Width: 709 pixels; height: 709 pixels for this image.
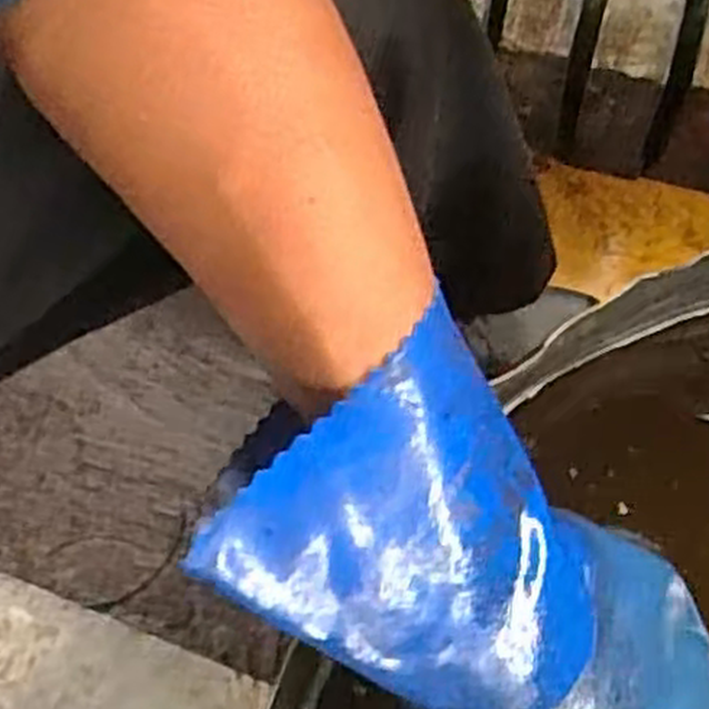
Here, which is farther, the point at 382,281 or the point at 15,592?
the point at 15,592

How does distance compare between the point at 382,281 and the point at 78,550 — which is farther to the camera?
the point at 78,550

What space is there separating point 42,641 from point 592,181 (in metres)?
0.602

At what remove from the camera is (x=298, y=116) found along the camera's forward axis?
28.0 centimetres

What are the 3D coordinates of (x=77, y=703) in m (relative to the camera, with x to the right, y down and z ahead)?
(-0.199, 0.254, 0.774)

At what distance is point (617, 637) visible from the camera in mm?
315

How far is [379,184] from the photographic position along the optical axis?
0.296 m

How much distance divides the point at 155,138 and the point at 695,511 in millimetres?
335

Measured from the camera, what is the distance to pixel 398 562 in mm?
284

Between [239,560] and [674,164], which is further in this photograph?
[674,164]

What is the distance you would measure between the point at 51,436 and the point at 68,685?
19.9 centimetres

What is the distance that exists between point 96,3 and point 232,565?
6.14 inches

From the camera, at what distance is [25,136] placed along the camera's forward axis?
354 mm

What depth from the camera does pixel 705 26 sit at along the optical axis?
0.778 metres

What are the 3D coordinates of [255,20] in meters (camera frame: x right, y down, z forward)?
(-0.027, -0.094, 0.274)

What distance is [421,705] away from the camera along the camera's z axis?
302 mm

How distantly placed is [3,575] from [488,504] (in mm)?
612

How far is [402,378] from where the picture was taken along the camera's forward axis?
0.919 feet

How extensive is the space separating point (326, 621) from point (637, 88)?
2.024ft

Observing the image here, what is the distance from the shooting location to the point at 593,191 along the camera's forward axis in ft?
2.980

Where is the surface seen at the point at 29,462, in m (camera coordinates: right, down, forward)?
(-0.261, 0.086, 0.855)
